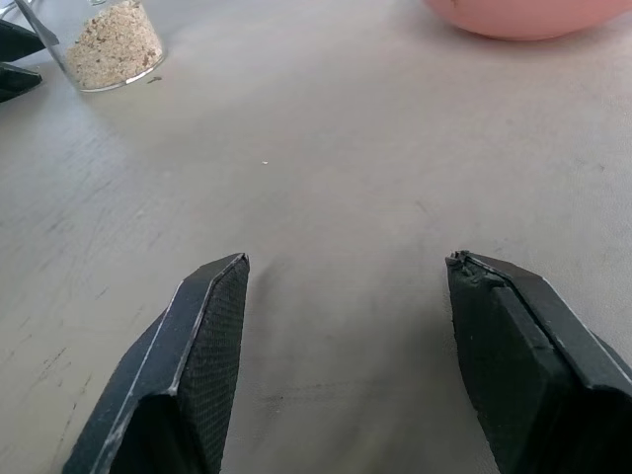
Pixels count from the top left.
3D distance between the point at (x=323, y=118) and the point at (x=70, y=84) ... 19.6 cm
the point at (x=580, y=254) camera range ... 10.3 cm
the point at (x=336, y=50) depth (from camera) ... 21.0 cm
